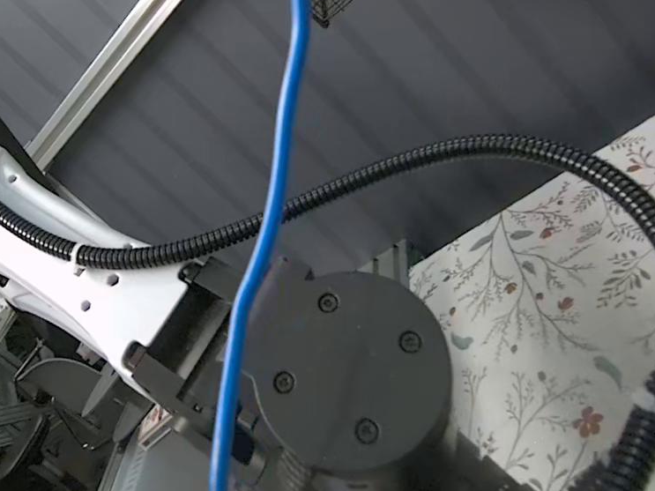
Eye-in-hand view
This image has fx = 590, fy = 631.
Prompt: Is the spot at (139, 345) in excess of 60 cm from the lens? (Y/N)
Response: N

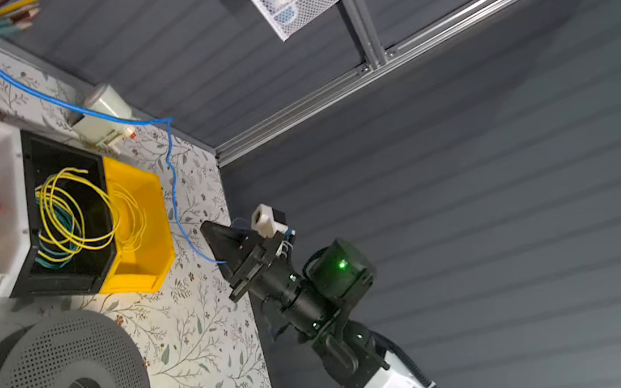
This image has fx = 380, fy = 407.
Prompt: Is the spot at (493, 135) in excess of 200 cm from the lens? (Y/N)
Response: N

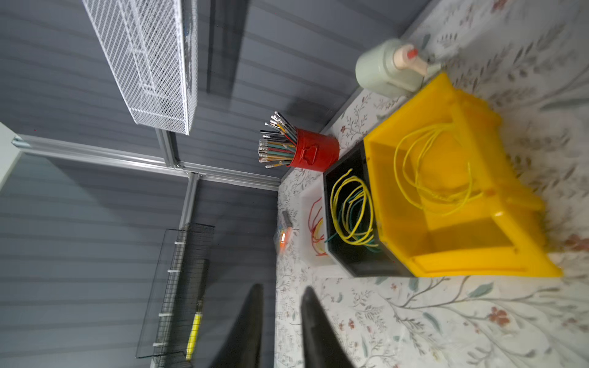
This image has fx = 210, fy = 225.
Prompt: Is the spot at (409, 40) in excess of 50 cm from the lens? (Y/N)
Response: N

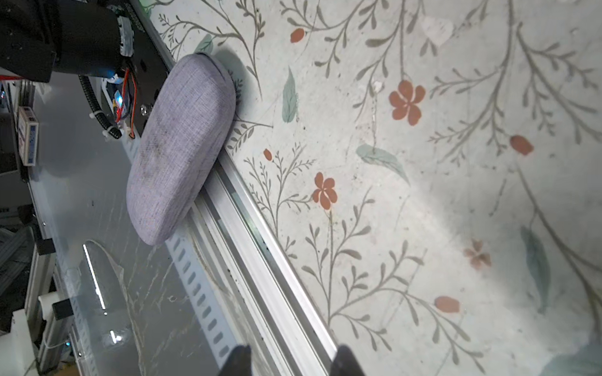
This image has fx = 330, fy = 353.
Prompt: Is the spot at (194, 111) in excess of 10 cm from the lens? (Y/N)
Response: Y

